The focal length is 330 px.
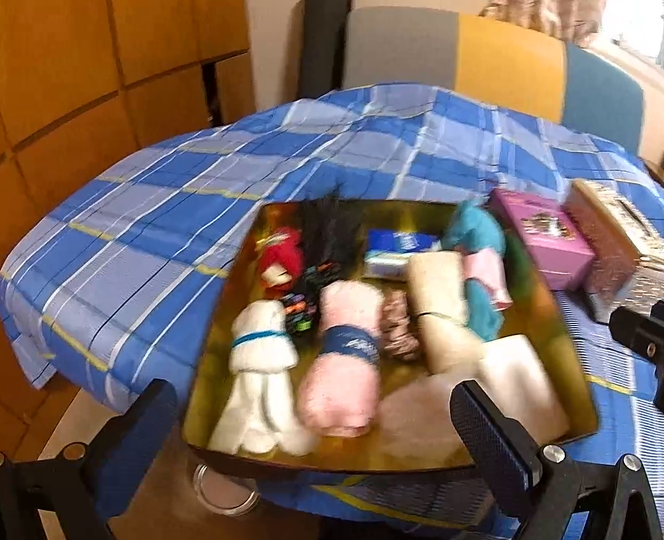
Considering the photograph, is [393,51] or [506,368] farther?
[393,51]

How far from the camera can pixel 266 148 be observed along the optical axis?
623mm

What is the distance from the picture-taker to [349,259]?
31.9 cm

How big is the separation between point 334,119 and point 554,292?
2.064 ft

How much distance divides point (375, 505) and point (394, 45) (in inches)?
46.26

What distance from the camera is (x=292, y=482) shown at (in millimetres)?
195

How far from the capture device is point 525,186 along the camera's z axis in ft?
1.687

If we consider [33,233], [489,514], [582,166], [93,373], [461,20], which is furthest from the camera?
[461,20]

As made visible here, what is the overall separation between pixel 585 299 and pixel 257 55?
154.3 cm

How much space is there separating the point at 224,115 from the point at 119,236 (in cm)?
94.8

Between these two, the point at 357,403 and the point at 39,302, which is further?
the point at 39,302

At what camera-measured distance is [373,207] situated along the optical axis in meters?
0.360

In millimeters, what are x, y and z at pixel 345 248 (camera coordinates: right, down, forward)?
(14, -20, 320)

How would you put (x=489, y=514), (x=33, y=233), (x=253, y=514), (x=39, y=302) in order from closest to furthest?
(x=489, y=514) < (x=39, y=302) < (x=33, y=233) < (x=253, y=514)

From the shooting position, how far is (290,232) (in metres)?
0.328

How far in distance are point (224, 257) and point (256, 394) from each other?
0.205 meters

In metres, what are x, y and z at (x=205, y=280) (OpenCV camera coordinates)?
(-0.137, 0.011, 0.336)

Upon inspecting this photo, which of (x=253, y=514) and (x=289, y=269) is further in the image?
(x=253, y=514)

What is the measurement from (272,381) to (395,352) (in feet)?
0.313

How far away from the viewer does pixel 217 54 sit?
1026 millimetres

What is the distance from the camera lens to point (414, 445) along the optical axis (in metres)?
0.179

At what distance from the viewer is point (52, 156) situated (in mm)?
528

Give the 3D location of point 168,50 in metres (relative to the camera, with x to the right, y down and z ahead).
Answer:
(-0.511, -0.720, 0.789)
